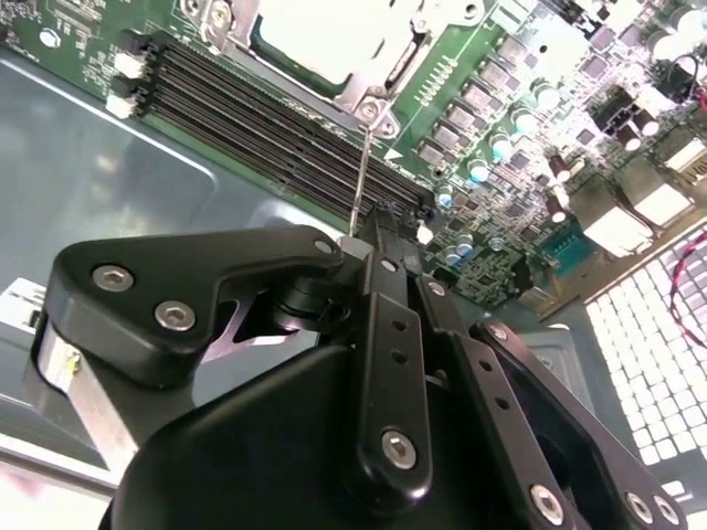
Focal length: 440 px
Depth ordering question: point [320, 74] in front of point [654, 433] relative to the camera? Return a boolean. False
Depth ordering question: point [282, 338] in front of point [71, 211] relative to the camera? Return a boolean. True
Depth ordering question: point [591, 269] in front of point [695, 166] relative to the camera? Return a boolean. False
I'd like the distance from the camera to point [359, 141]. 8.0 in
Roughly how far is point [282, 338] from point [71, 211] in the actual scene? 4.6 in
